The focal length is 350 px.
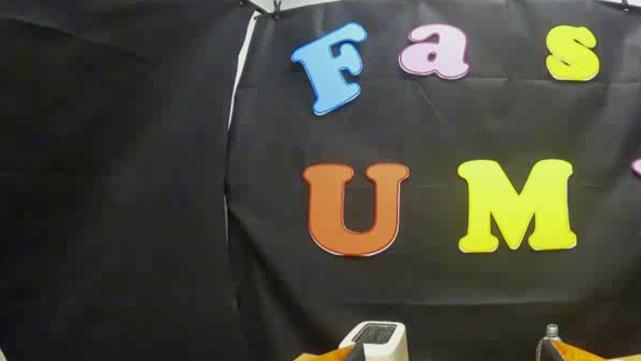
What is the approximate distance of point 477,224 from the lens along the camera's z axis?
2.782ft

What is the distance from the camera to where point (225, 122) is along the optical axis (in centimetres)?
113.0

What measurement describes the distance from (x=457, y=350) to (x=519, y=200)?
1.703 ft

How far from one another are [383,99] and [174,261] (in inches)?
31.83

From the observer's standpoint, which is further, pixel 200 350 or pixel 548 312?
pixel 200 350

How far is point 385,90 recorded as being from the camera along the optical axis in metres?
1.02

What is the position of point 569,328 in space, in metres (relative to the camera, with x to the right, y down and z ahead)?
(0.641, 0.474, 0.681)

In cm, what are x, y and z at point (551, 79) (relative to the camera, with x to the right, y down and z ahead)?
(67.2, -37.6, 84.2)

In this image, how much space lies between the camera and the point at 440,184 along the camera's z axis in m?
0.91

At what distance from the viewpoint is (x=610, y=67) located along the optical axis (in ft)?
2.50

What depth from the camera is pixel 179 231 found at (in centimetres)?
94.1

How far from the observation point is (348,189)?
100.1cm

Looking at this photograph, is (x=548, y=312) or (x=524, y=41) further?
(x=524, y=41)

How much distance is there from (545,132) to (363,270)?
2.283ft

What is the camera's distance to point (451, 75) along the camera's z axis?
95.8 centimetres

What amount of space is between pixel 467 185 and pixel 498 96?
324mm

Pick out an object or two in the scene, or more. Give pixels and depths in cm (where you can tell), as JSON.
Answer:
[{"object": "bottle", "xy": [549, 335]}, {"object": "white toaster", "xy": [382, 355], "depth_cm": 59.0}]
